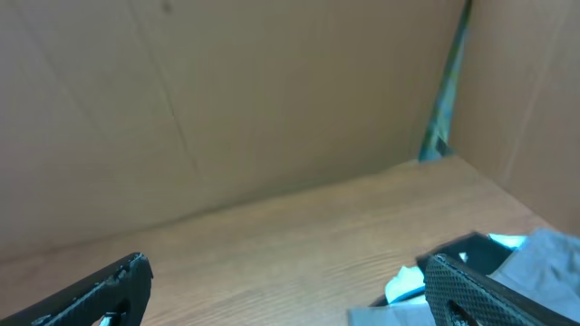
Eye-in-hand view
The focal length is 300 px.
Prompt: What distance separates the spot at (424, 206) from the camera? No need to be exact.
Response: 0.66 metres

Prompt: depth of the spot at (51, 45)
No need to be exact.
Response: 0.44 metres

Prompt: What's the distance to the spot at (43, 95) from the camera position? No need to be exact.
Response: 0.48 metres

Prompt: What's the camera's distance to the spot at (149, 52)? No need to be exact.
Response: 0.48 metres

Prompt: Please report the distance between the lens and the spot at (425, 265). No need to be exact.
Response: 0.52 metres

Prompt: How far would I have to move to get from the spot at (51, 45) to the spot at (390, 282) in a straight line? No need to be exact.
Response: 0.67 metres

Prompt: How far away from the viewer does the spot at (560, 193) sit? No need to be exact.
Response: 0.54 metres

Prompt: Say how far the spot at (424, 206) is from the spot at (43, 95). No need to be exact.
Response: 0.77 metres

